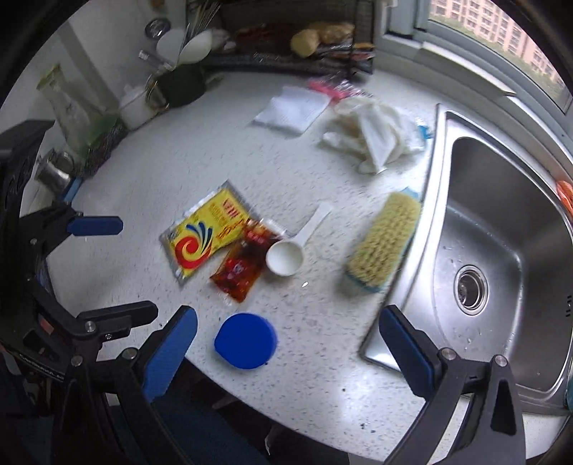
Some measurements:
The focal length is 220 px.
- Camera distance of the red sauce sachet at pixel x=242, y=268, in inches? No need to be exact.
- Depth: 7 inches.
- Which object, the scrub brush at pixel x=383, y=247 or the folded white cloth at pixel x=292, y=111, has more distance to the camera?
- The folded white cloth is further.
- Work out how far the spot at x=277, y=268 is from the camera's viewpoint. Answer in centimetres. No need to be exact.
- Maybe 17 centimetres.
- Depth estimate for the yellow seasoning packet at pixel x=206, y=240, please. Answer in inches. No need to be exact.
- The camera is 8 inches from the yellow seasoning packet at pixel x=206, y=240.
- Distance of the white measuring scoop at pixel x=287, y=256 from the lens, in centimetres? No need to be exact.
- Approximately 18 centimetres.
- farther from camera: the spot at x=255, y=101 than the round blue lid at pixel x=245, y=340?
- Yes
